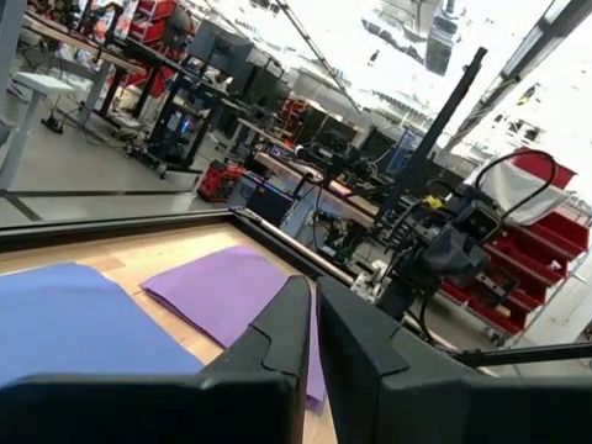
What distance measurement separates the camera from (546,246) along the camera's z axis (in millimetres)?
2788

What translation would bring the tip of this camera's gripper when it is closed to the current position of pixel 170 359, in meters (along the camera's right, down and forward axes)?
(-0.120, 0.106, 0.250)

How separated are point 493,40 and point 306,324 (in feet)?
15.81

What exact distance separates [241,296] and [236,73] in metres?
3.84

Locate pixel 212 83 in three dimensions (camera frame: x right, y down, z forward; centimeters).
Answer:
(-85.7, -141.7, 405.0)

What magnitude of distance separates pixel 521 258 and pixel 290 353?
10.582ft

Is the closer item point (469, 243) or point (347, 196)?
point (469, 243)

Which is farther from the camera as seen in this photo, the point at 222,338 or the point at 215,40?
the point at 215,40

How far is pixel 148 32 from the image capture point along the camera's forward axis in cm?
368.8

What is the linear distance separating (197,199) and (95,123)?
149.9 centimetres

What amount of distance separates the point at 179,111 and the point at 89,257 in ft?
12.79

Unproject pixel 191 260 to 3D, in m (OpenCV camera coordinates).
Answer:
(-0.149, 0.055, 0.562)

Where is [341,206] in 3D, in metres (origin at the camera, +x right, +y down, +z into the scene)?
(0.244, -0.084, 2.227)

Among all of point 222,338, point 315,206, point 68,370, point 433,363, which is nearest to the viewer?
point 433,363

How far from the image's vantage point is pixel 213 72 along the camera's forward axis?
13.331ft

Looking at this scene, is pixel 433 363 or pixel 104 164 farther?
pixel 104 164

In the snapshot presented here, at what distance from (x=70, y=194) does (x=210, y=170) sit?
1319 millimetres

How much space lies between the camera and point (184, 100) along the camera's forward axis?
13.445 ft

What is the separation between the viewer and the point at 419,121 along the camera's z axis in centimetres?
502.0

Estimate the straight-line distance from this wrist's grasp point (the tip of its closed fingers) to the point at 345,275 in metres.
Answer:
0.73

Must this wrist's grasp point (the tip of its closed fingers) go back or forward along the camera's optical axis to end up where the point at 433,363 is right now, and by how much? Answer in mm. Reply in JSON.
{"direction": "back", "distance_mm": 48}

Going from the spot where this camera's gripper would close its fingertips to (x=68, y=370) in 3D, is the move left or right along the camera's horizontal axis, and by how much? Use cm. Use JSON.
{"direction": "left", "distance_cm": 17.8}

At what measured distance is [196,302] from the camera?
0.46 m

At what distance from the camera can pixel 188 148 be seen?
164.37 inches

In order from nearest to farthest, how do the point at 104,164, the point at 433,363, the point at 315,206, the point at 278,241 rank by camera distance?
the point at 433,363 → the point at 278,241 → the point at 315,206 → the point at 104,164

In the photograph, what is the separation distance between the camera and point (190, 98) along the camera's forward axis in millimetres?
4085

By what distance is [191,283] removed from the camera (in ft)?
1.64
